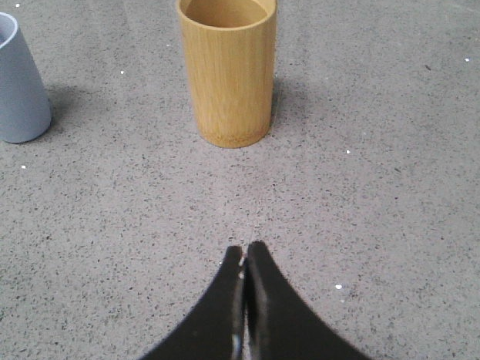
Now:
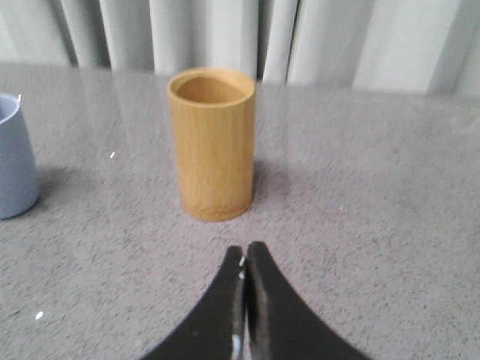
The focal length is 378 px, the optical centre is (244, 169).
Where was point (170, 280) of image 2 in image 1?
[191, 208]
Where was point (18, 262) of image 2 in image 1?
[41, 188]
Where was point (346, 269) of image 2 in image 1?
[365, 199]
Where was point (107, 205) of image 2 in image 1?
[123, 129]
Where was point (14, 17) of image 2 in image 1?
out of view
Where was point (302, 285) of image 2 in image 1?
[320, 215]
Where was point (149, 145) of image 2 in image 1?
[160, 60]
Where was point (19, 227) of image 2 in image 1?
[37, 151]
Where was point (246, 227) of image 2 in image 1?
[265, 154]
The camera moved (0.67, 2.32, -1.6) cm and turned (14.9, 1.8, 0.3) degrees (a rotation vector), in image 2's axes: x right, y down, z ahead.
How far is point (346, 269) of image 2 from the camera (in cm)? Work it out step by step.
In image 1: (365, 199)
Lens distortion: small
With the camera's turn undone = (365, 199) rotated by (-14.9, -1.8, -0.3) degrees = (359, 301)
Parallax in y = 301 − 269 = 32 px
Pixels from centre = 301 − 169 = 132 px
Depth = (focal length × move down − pixels from centre × move ahead) ÷ parallax = (378 × 2.32 − 132 × (-1.6)) ÷ 32 = (876.96 − (-211.2)) ÷ 32 = 1088.16 ÷ 32 = 34.0 cm
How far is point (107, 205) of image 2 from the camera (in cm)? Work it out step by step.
In image 1: (123, 129)
Lens distortion: small
With the camera's turn undone = (123, 129) rotated by (-14.9, -1.8, -0.3) degrees = (109, 229)
Parallax in y = 229 − 205 = 24 px
Pixels from centre = 229 − 169 = 60 px
Depth = (focal length × move down − pixels from centre × move ahead) ÷ parallax = (378 × 2.32 − 60 × (-1.6)) ÷ 24 = (876.96 − (-96)) ÷ 24 = 972.96 ÷ 24 = 40.5 cm
